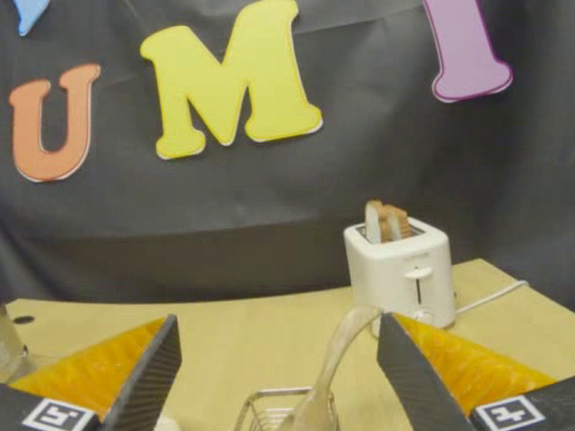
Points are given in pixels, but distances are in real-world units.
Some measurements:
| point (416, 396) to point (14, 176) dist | 1094 millimetres. |
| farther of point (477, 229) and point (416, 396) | Point (477, 229). |
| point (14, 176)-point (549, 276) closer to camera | Point (549, 276). |
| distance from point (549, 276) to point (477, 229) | 206 millimetres. |
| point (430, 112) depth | 671 millimetres. |
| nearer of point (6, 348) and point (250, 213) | Point (6, 348). |
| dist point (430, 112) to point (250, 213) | 395 millimetres. |
